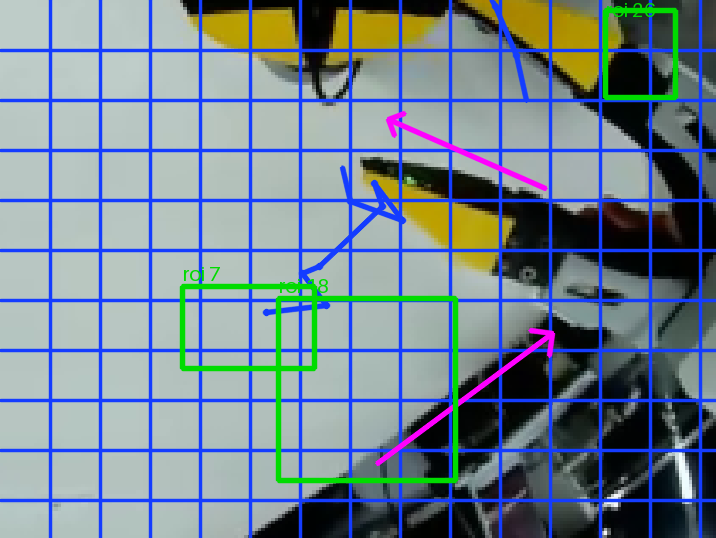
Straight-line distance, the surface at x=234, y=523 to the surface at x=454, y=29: 78 centimeters.
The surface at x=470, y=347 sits 53 centimeters from the camera.
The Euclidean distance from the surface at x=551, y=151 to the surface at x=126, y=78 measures 27 centimeters.
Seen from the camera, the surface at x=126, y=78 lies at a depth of 13 centimeters.
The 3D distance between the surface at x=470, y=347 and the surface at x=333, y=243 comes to 32 centimeters.
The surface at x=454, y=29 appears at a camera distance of 19 centimeters.
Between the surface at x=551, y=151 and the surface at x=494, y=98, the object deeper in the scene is the surface at x=551, y=151.
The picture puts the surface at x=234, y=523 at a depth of 69 centimeters.
